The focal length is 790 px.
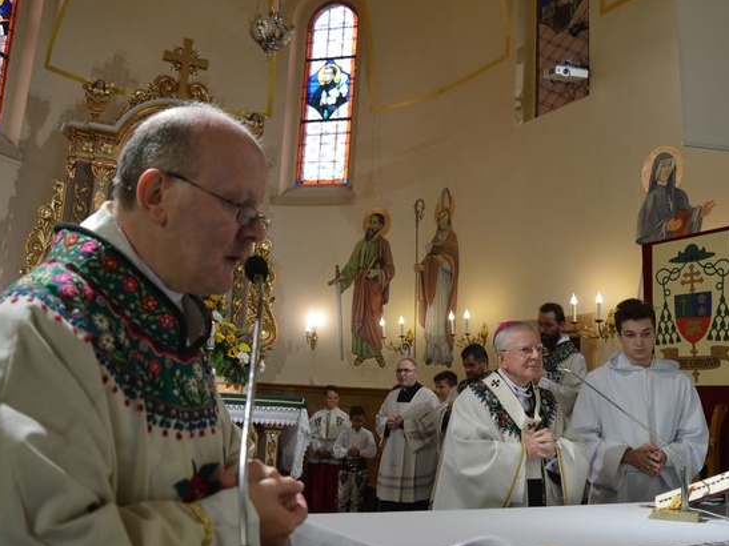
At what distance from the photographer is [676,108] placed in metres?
7.42

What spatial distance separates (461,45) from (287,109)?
3409 mm

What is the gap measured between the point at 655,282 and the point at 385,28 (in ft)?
23.3

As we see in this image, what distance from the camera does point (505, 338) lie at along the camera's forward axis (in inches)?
165

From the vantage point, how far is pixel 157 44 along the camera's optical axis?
1251cm

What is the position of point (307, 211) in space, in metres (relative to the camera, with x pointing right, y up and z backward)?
(-0.91, 0.98, -12.49)

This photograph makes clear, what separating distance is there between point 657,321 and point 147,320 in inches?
240

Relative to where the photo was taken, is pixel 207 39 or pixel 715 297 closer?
pixel 715 297

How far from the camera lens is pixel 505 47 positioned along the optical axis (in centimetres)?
1018

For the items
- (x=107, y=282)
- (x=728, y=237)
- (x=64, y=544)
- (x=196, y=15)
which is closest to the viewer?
(x=64, y=544)

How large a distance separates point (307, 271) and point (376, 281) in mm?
1317

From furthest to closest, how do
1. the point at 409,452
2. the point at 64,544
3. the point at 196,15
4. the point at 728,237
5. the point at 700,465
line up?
the point at 196,15, the point at 409,452, the point at 728,237, the point at 700,465, the point at 64,544

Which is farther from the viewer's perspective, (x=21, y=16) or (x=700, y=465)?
(x=21, y=16)

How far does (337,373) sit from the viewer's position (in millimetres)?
11592

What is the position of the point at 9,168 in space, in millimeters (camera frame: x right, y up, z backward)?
(-4830, 1428, -10831)

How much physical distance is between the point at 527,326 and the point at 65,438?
10.3ft

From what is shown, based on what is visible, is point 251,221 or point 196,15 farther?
point 196,15

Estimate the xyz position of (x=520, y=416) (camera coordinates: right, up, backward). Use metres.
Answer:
(0.81, -0.74, -4.07)

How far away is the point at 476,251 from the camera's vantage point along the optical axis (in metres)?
10.1

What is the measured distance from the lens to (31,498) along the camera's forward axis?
4.11ft

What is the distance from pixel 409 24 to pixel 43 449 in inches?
458

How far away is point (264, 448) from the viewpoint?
7.72 meters

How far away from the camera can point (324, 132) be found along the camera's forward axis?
42.7ft
